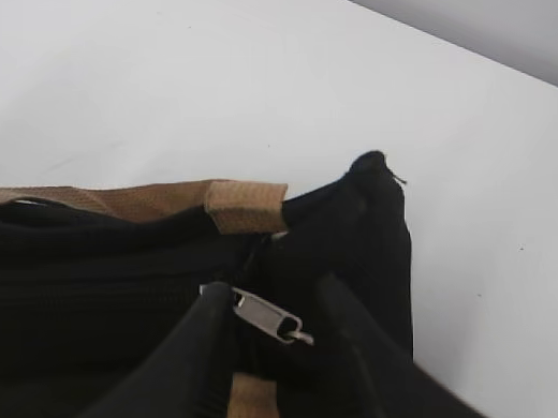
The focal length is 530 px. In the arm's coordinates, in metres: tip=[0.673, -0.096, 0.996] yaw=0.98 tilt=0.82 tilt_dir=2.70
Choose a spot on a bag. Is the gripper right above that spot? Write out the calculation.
Bag: pixel (140, 390)
Going straight down, the gripper lands at: (320, 385)
Offset right in the picture ≈ -0.014 m
Offset up in the picture ≈ -0.015 m
Picture right, in the arm's axes = (cos(yaw), sin(yaw)) = (cos(0.98), sin(0.98)) = (0.557, 0.830)
Picture up, in the arm's axes = (-sin(yaw), cos(yaw)) = (-0.830, 0.557)
Move = offset right × picture right + offset up × picture up = -0.014 × (0.557, 0.830) + (-0.015) × (-0.830, 0.557) = (0.005, -0.020) m
Target = tip + move = (0.673, -0.096) + (0.005, -0.020) = (0.678, -0.116) m
Distance to move = √(0.005² + (-0.020)²) = 0.021 m
Lined up (within 0.02 m)? 0.021 ≥ 0.02, so no
